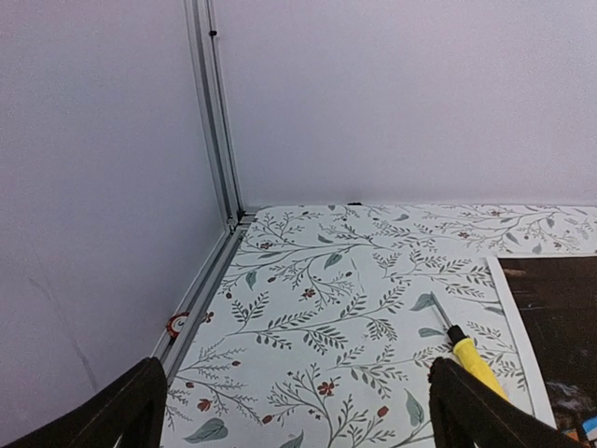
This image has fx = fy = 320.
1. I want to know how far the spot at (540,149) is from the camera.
0.402 meters
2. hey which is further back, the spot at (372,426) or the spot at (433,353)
the spot at (433,353)
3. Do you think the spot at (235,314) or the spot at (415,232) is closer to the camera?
the spot at (235,314)
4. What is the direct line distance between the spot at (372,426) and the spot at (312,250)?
0.230 meters
